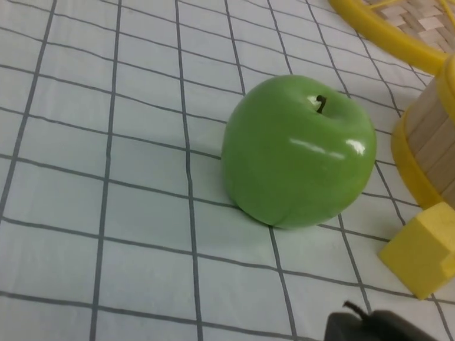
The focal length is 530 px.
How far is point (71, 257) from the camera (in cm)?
24.2
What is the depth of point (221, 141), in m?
0.34
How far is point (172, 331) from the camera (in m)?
0.23
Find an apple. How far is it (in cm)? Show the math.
Pixel: (298, 151)
Opposite edges: (228, 121), (363, 188)
Apparent size = sqrt((363 - 228)^2 + (188 - 121)^2) = 151 px
Real size: about 7.7 cm
Depth = focal length * real size / apparent size = 530 * 7.7 / 151 = 27.0 cm
